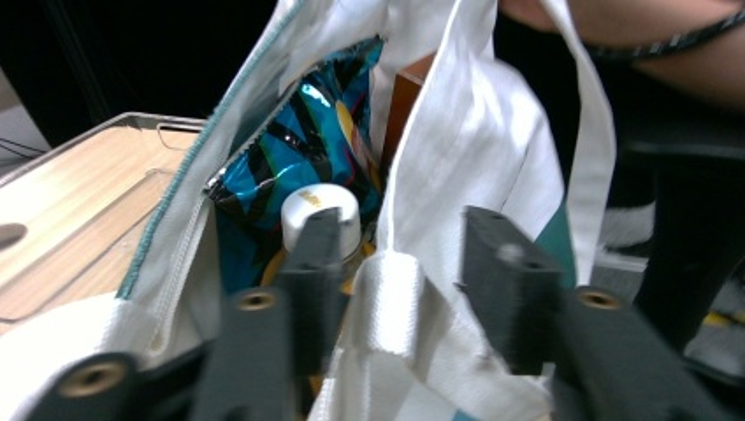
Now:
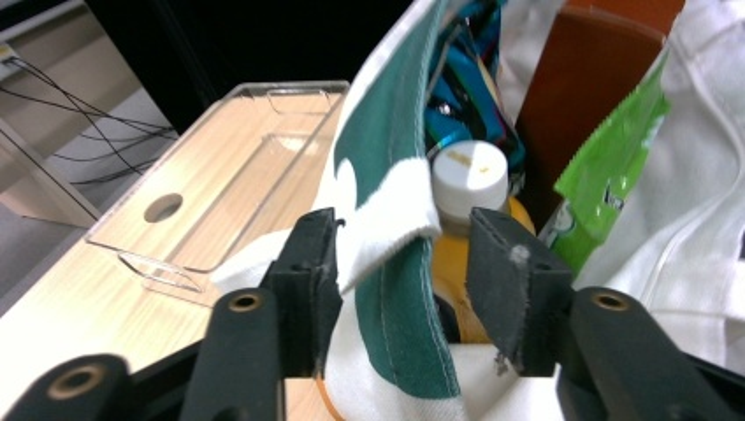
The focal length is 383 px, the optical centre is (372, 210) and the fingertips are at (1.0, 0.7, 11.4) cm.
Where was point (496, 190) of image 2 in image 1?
[346, 234]
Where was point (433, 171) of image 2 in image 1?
[281, 207]
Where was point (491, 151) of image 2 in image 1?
[339, 193]
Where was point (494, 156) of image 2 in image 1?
[342, 198]
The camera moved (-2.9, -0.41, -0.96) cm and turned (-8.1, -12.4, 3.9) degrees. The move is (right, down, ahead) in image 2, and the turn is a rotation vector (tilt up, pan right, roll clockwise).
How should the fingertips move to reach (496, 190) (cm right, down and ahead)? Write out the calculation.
Match in image 1: (346, 234)
Lens distortion: small
Without the rotation = (346, 234) rotated by (8.1, 12.4, -3.9) degrees = (429, 178)
Shift in x = 429 - 496 = -67 px
Pixels from centre = 429 - 372 = 57 px
Depth = (focal length × move right - pixels from centre × move ahead) / shift = (383 × (-2.9) - 57 × (-0.96)) / (-67) = (-1110.7 - (-54.72)) / (-67) = -1055.98 / (-67) = 15.8 cm
Right of the camera = (x - centre x) × depth / focal length = (496 - 372) × 15.8 / 383 = 5.1 cm
Down from the camera = (y - centre y) × depth / focal length = (190 - 210) × 15.8 / 383 = -0.8 cm
Offset = (right, down, depth) - fingertips = (5.1, -0.8, 15.8) - (1.0, 0.7, 11.4) = (4.1, -1.5, 4.4) cm
Is that point where the fingertips would close? no
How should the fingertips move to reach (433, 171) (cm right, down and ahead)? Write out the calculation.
Match in image 1: (281, 207)
Lens distortion: small
Without the rotation = (281, 207) rotated by (8.1, 12.4, -3.9) degrees = (363, 156)
Shift in x = 363 - 433 = -70 px
Pixels from centre = 363 - 372 = -9 px
Depth = (focal length × move right - pixels from centre × move ahead) / shift = (383 × (-2.9) - (-9) × (-0.96)) / (-70) = (-1110.7 - 8.64) / (-70) = -1119.34 / (-70) = 16.0 cm
Right of the camera = (x - centre x) × depth / focal length = (433 - 372) × 16.0 / 383 = 2.5 cm
Down from the camera = (y - centre y) × depth / focal length = (171 - 210) × 16.0 / 383 = -1.6 cm
Offset = (right, down, depth) - fingertips = (2.5, -1.6, 16.0) - (1.0, 0.7, 11.4) = (1.5, -2.3, 4.6) cm
Is that point where the fingertips would close? no
